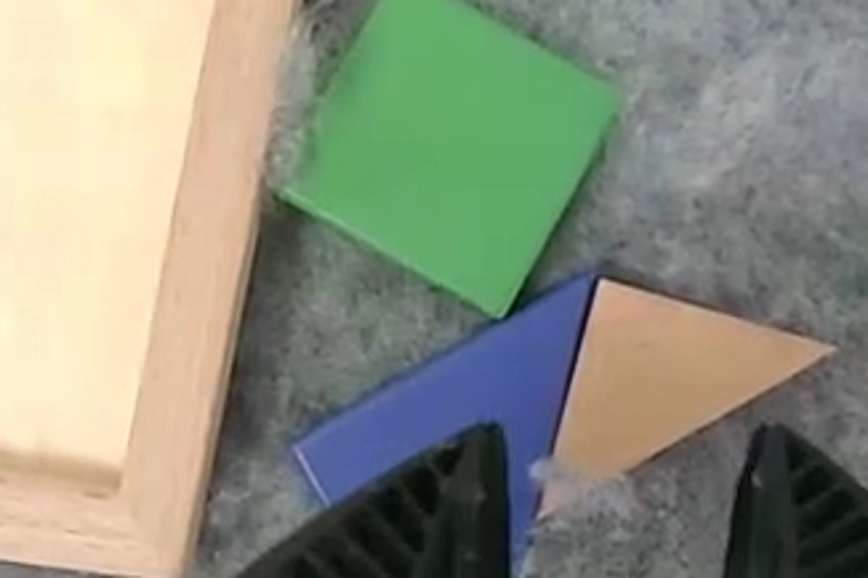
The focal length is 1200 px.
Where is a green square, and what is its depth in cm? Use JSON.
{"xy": [456, 134], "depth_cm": 16.4}
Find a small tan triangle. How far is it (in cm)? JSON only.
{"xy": [664, 366], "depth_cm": 16.5}
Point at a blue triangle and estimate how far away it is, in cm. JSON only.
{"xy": [504, 374], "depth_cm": 16.3}
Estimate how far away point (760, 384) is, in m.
0.168
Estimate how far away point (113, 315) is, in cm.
16.2
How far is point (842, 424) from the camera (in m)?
0.176
